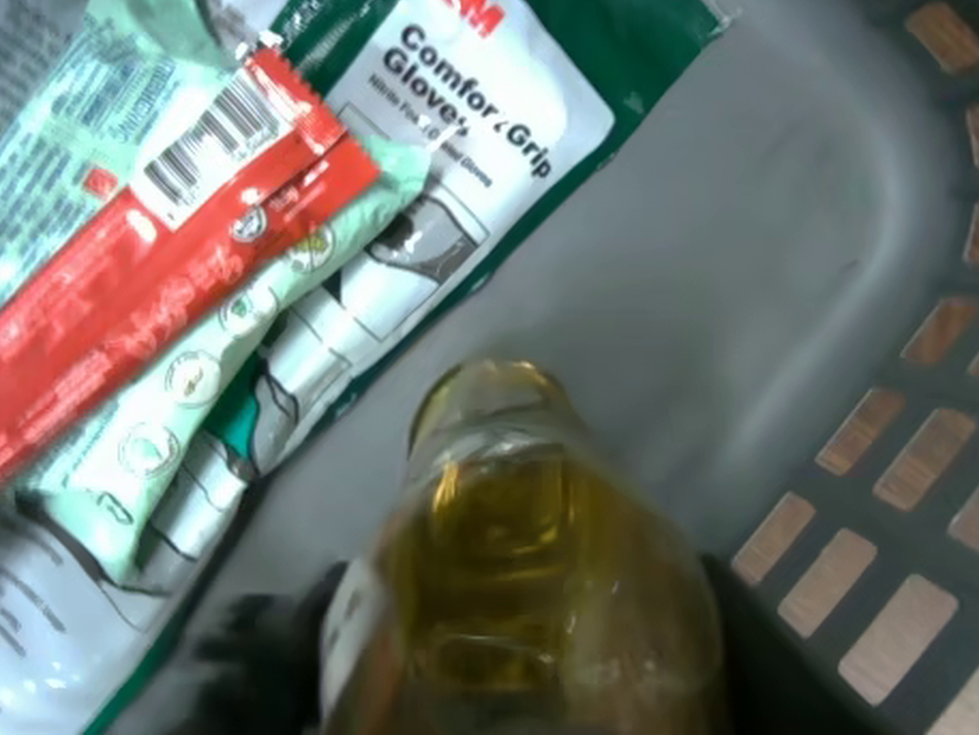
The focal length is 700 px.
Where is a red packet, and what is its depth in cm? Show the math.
Position in the image: (264, 168)
Edges: (31, 279), (119, 387)
Size in the image = sqrt((119 - 31)^2 + (387 - 279)^2) = 139 px
Real size ≈ 2.7 cm
Distance = focal length * real size / size in the image = 700 * 2.7 / 139 = 13.6 cm
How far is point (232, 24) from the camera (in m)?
0.158
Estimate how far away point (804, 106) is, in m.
0.187
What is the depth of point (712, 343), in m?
0.194
